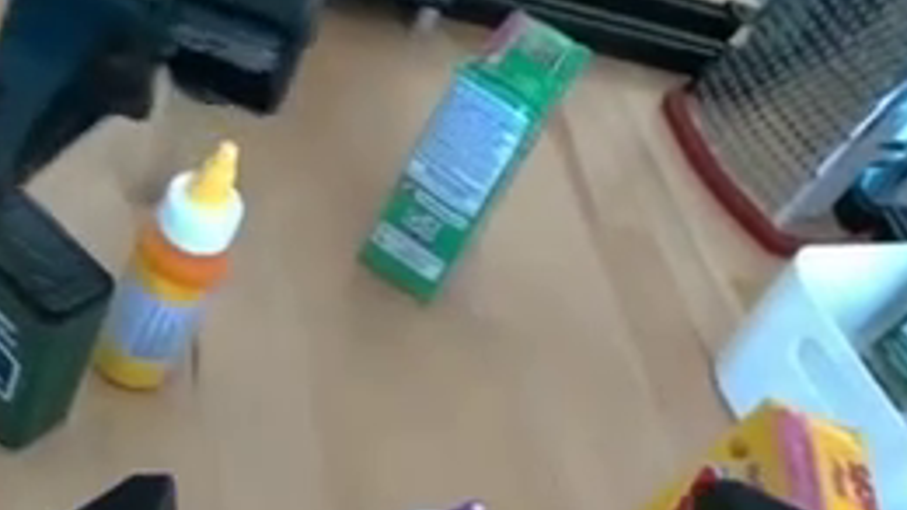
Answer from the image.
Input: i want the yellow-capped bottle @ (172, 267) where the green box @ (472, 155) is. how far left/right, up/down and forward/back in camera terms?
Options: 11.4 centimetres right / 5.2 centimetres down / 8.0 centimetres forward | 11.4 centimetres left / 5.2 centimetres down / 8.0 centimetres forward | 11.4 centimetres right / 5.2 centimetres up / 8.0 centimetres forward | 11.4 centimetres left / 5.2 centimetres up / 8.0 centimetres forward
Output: 11.4 centimetres right / 5.2 centimetres up / 8.0 centimetres forward
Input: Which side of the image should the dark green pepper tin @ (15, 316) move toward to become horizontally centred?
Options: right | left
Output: right
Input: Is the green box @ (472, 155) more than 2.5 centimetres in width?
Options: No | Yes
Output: Yes
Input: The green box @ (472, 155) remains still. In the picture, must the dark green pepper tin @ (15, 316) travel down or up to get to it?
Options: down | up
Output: up
